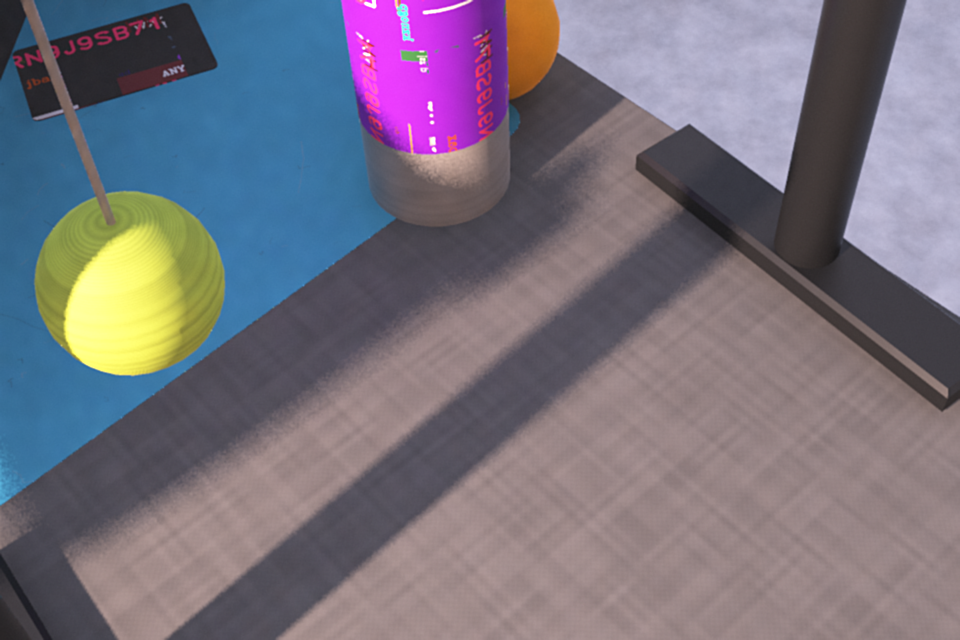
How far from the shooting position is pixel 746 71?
196.9cm

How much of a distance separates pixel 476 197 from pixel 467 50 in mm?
74

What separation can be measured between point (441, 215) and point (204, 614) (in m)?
0.186

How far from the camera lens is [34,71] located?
58.9 centimetres

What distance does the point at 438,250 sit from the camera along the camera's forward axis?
51.0 centimetres

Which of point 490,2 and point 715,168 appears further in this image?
point 715,168

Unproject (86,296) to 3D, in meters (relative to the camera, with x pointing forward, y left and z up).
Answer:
(0.258, 0.080, 0.005)

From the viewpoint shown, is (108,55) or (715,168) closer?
(715,168)

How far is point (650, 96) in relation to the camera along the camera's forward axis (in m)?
1.941

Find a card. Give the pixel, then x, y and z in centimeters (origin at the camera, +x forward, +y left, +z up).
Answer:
(116, 60), at (59.2, 16.9, 12.1)

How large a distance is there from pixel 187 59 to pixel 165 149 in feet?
0.196

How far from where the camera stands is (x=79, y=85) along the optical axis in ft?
1.909

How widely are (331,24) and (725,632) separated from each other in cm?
34.6

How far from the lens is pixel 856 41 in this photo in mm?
399

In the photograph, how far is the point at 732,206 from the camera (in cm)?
50.3

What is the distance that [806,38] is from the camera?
6.607ft

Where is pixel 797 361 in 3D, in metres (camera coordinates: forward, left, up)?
(0.468, -0.117, -0.015)

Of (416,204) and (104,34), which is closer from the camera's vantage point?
(416,204)
